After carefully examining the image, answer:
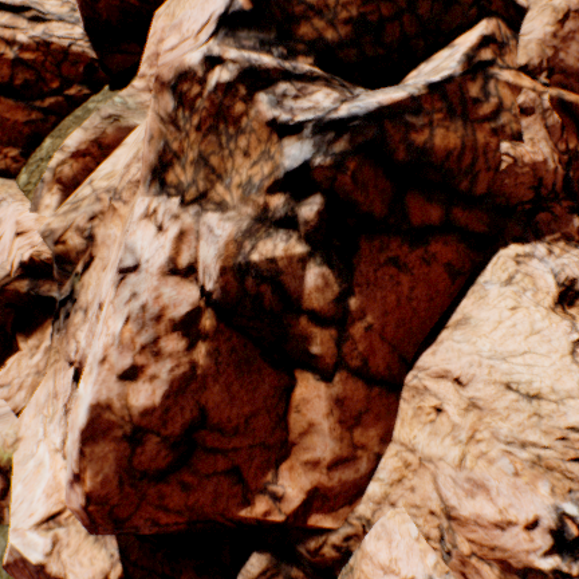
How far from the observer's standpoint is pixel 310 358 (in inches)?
318

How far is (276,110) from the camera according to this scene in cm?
796

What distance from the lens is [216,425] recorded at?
851 centimetres

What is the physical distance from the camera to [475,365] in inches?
280

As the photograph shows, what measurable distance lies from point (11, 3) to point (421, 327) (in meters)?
29.9

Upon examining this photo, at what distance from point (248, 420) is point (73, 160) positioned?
593 inches

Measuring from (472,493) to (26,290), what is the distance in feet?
53.2

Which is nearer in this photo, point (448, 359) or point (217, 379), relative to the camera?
point (448, 359)

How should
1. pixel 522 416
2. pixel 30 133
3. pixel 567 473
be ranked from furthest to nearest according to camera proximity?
pixel 30 133 > pixel 522 416 > pixel 567 473

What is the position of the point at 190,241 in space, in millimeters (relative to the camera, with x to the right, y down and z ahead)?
(-2012, -980, 8675)

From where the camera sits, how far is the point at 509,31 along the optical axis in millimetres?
9028

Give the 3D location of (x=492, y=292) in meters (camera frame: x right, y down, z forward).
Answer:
(3.74, 0.05, 7.99)

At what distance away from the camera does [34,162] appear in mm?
23949

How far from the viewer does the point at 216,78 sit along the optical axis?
838cm

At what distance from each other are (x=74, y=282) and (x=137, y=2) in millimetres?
16758

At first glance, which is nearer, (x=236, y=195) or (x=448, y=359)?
(x=448, y=359)

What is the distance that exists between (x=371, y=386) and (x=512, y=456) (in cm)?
251

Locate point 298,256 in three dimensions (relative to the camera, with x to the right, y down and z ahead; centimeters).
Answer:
(15, -61, 779)

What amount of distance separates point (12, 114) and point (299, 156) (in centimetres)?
2395

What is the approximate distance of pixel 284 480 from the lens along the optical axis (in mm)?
8619

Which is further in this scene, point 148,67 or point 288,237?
point 148,67

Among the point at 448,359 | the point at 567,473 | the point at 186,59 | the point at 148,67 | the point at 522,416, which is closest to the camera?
the point at 567,473

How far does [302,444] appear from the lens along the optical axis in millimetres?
8459
